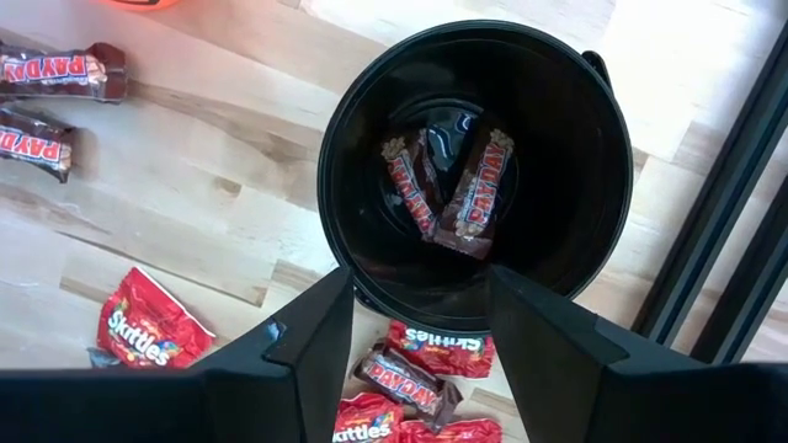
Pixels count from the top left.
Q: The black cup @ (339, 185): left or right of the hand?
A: Confirmed: left.
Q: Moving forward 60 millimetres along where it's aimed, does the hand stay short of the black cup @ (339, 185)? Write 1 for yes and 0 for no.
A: 1
